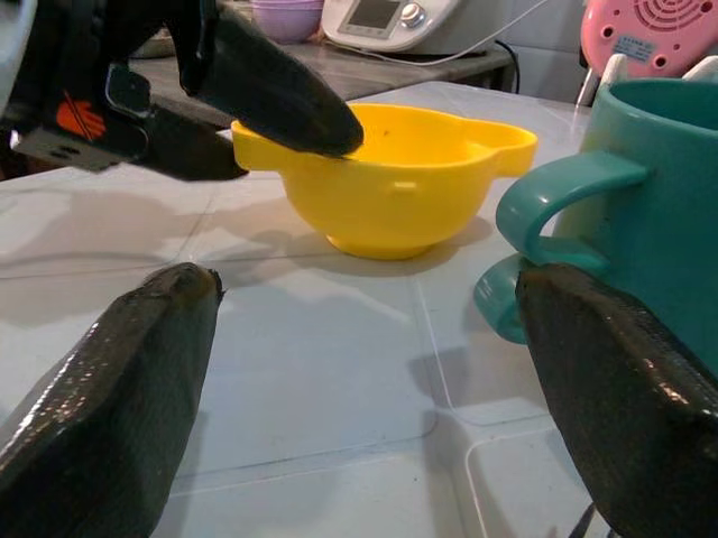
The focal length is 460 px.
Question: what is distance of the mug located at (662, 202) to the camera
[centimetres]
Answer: 10.6cm.

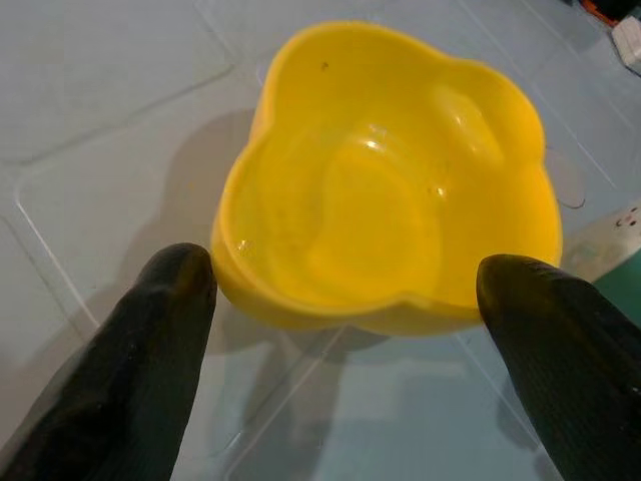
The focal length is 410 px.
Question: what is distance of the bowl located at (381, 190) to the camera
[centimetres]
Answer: 16.8cm.

